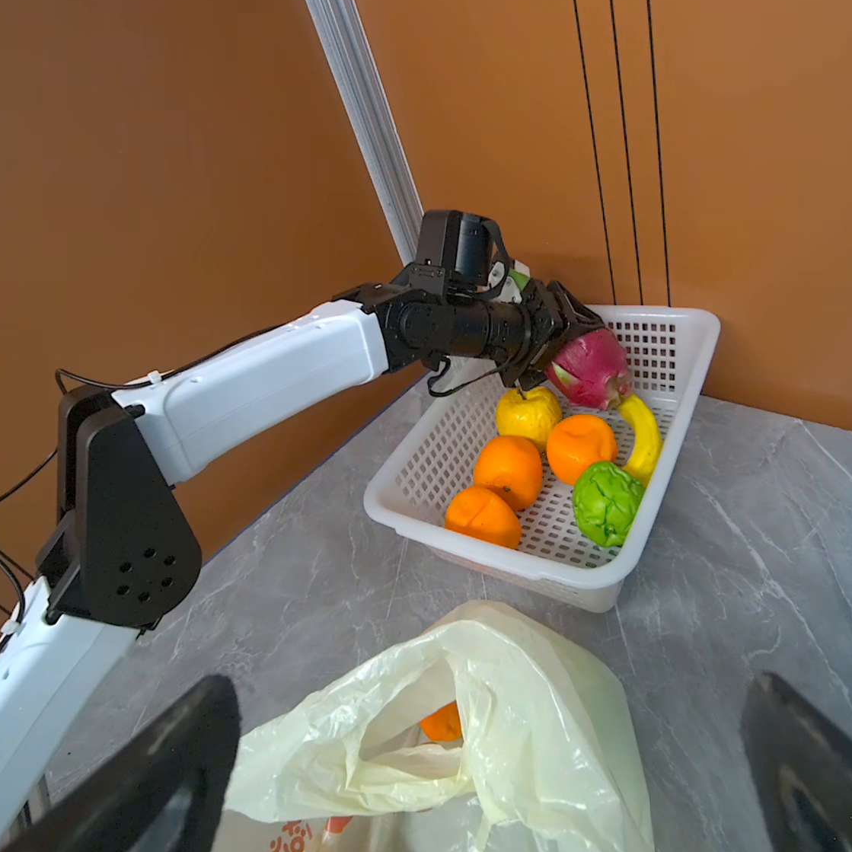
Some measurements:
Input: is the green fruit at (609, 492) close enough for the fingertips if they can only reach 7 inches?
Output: No.
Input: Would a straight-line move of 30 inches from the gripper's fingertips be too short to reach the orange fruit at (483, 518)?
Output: No.
